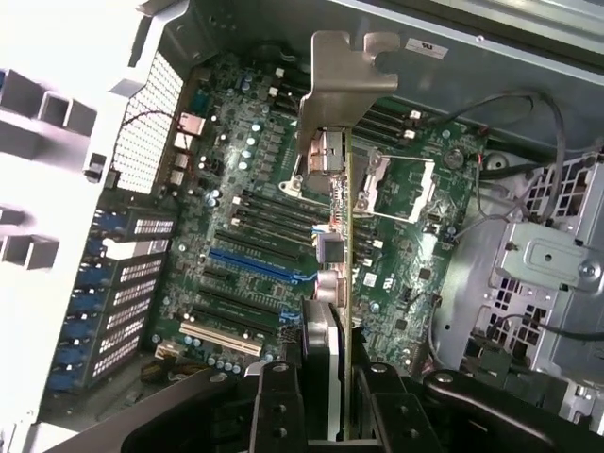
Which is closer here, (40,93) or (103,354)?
(103,354)

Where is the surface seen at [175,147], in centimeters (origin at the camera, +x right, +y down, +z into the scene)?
(-12.6, -8.3, 37.0)

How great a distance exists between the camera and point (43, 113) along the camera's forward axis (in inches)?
14.41

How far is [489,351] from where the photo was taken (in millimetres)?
319

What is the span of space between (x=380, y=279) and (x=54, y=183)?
372mm

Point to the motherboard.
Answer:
(255, 236)

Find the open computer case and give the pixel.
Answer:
(528, 56)

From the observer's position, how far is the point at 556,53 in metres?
0.241

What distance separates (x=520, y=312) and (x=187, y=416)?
0.356 metres

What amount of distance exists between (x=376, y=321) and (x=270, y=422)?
32.8 cm

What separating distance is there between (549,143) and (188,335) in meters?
0.423

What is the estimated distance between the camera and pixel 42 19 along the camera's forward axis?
40.9 cm

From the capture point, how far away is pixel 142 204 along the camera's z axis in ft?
1.089

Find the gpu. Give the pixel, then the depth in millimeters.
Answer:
(344, 236), 138 millimeters

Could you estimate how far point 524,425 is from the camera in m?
0.080

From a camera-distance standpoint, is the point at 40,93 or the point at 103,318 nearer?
the point at 103,318

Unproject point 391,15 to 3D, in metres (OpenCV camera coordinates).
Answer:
(0.059, -0.141, 0.240)

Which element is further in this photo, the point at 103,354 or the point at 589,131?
the point at 589,131

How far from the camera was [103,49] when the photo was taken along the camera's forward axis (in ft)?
1.341

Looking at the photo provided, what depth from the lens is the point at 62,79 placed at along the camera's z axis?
1.342 feet
